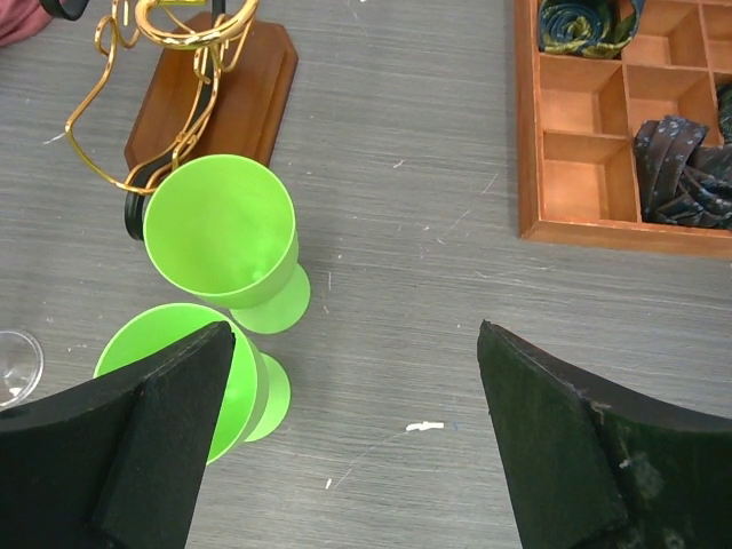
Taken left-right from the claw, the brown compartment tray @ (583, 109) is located 0.234 metres to the right.
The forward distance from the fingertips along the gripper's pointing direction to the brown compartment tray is 0.350 metres.
